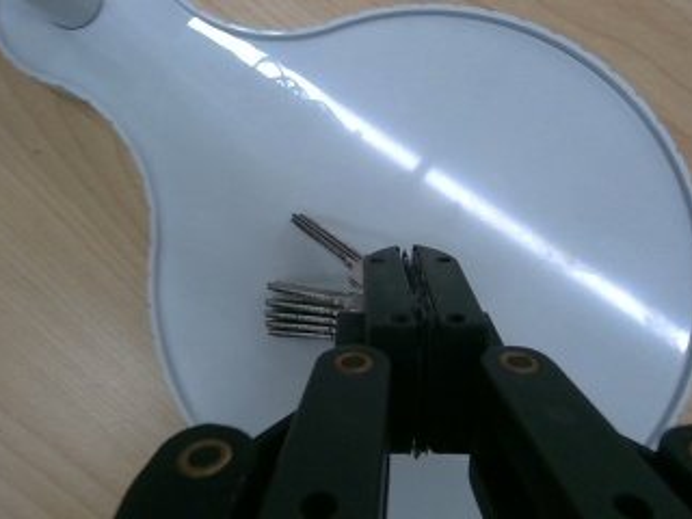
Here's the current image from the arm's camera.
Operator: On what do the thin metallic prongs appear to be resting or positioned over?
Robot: The thin metallic prongs are on or just above the glossy, pale surface with the curved outline.
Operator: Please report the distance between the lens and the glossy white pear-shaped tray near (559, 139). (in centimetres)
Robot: Close to 13.8 centimetres.
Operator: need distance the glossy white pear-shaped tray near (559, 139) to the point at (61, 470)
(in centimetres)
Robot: Approximately 20.3 centimetres.
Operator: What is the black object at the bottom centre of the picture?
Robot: It is a robotic gripper with its jaws close together.
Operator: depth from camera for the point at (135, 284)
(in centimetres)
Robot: Looks like 16.7 centimetres.
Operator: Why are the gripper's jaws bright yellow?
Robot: The gripper's jaws are not bright yellow; they are black.
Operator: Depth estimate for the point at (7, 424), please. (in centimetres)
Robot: Its depth is about 17.5 centimetres.
